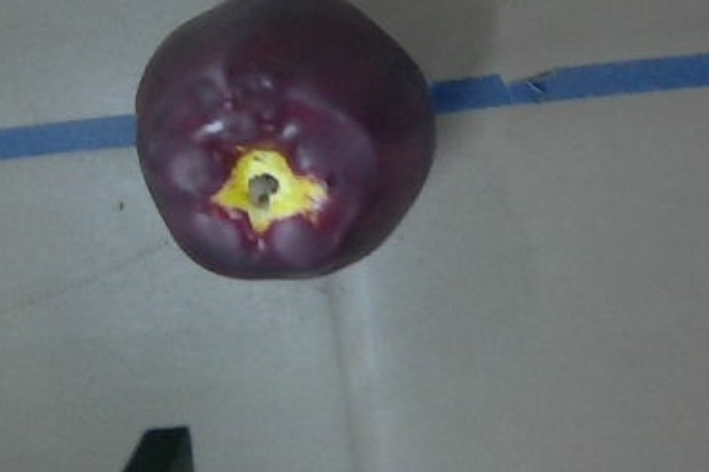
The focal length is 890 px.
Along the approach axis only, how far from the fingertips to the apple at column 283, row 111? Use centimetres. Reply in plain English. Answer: The approach depth from the fingertips to the apple at column 283, row 111 is about 4.0 cm.
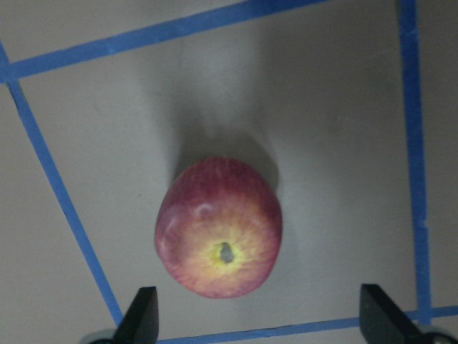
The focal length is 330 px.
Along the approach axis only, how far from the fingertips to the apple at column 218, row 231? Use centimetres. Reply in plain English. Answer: The approach depth from the fingertips to the apple at column 218, row 231 is about 1.2 cm.
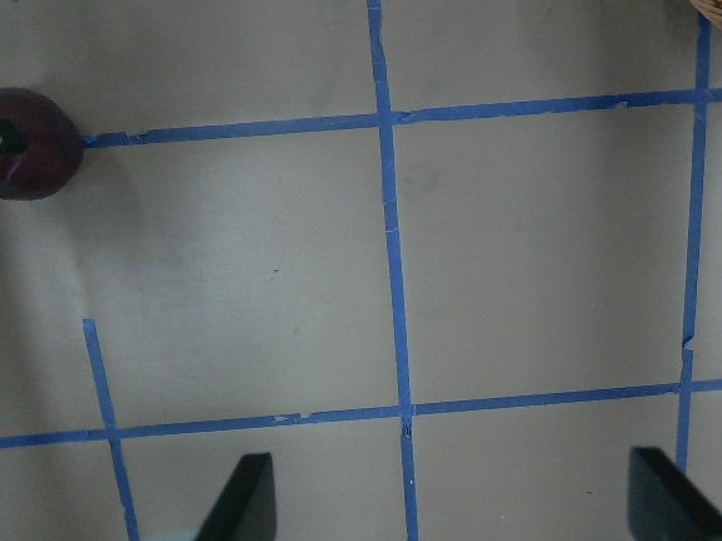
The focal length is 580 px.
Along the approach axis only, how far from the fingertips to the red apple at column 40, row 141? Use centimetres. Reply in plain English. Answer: The approach depth from the fingertips to the red apple at column 40, row 141 is about 22.2 cm.
